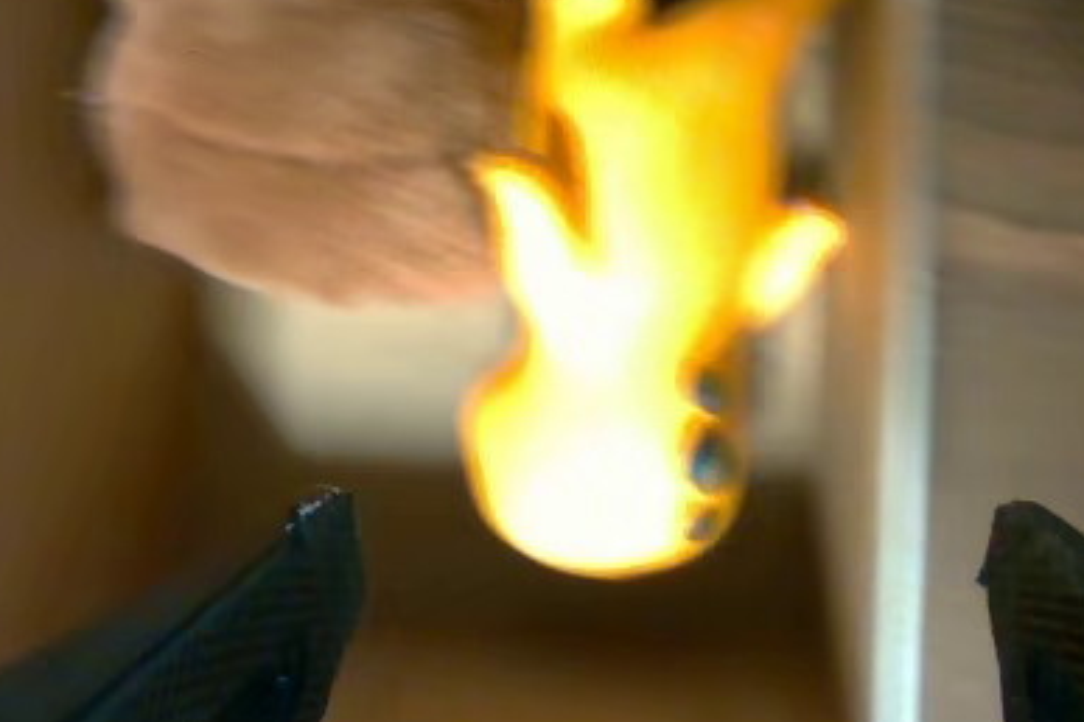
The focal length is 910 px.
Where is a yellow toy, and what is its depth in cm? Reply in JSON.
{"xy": [659, 250], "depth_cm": 19.8}
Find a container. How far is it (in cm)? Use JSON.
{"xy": [93, 446], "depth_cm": 23.9}
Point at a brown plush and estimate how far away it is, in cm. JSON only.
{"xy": [303, 74], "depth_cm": 19.3}
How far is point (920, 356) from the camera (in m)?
0.263
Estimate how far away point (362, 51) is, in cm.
19.7
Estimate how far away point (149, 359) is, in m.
0.257
